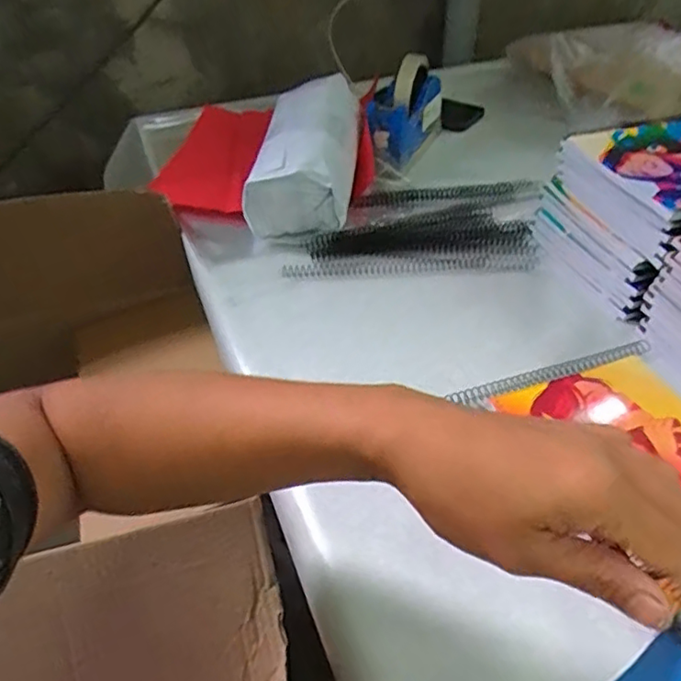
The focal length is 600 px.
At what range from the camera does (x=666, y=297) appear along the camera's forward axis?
51.2 centimetres

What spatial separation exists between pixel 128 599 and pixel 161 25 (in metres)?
0.728

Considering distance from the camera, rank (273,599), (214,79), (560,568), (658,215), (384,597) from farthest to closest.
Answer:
(214,79) → (273,599) → (658,215) → (384,597) → (560,568)

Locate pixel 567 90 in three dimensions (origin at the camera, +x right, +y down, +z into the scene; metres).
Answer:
(0.324, -0.356, 0.852)

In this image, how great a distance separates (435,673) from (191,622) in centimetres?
28.3

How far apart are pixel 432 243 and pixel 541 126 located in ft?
1.164

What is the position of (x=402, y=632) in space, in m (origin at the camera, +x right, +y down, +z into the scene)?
(0.037, 0.175, 0.359)

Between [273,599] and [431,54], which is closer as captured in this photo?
[273,599]

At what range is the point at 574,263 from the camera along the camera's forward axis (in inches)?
23.79

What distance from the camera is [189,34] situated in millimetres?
864

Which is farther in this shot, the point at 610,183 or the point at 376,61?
the point at 376,61

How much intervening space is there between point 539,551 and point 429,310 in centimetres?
36.0

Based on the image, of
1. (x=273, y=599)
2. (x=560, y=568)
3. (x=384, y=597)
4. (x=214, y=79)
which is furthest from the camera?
(x=214, y=79)

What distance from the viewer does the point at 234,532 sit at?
1.816ft

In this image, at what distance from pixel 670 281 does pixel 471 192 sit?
0.275m

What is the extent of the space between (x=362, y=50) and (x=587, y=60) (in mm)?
388

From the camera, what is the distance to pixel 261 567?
1.823 ft

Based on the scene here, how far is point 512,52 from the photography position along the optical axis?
96.5 cm

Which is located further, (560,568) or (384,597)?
(384,597)

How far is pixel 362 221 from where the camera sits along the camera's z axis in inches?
25.57

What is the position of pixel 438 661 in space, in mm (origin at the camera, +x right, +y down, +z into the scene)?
(57, 186, 348)

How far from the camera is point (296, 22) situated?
961 mm

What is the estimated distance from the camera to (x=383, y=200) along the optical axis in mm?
673
